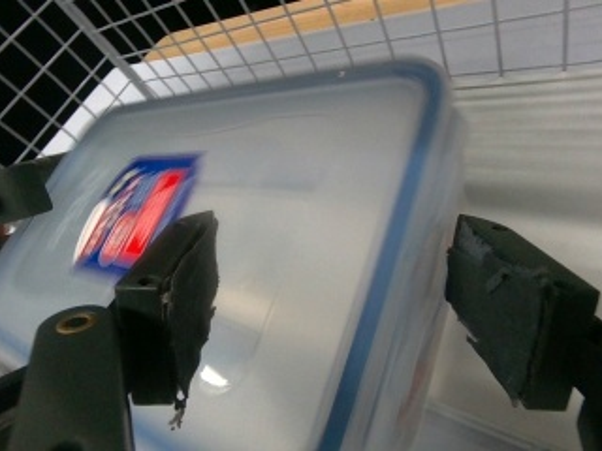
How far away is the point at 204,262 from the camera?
0.292ft

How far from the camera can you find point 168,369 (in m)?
0.073

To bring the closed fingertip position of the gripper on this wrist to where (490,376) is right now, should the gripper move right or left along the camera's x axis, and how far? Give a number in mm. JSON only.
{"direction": "right", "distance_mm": 54}

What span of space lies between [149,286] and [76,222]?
0.141 metres

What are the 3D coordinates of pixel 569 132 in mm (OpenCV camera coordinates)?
(109, -38, 168)

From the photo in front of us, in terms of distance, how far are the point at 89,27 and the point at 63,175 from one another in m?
0.173

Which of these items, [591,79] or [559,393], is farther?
[591,79]

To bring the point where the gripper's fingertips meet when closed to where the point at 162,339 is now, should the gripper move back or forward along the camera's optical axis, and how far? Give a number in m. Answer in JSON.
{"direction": "back", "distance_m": 0.042}

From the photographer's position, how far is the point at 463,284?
9.3 centimetres

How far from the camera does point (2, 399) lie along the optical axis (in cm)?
6.1

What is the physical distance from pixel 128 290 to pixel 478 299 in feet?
0.227

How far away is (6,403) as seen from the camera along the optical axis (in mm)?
61

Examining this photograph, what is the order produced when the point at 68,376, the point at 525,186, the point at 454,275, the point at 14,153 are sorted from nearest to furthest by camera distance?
the point at 68,376
the point at 454,275
the point at 525,186
the point at 14,153

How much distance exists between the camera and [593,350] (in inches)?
2.61

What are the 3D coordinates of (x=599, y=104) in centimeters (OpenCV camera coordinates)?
(12.2, -5.0, 16.9)

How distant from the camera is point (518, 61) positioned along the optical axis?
0.210 m

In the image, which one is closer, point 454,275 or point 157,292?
point 157,292

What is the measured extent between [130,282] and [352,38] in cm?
28.9

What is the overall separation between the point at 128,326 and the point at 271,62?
12.48 inches

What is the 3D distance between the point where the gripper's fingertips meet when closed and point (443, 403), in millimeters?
71

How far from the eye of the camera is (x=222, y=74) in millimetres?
380

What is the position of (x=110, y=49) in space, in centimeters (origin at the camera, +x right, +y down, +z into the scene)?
(-15.8, -14.5, 33.3)

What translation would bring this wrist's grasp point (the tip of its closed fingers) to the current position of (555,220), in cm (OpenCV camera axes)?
(8.6, -0.8, 3.7)

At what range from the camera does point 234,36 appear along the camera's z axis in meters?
0.423

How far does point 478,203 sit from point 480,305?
0.302 feet

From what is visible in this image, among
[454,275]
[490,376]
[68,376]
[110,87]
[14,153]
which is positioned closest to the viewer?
[68,376]

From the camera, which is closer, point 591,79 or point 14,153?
point 591,79
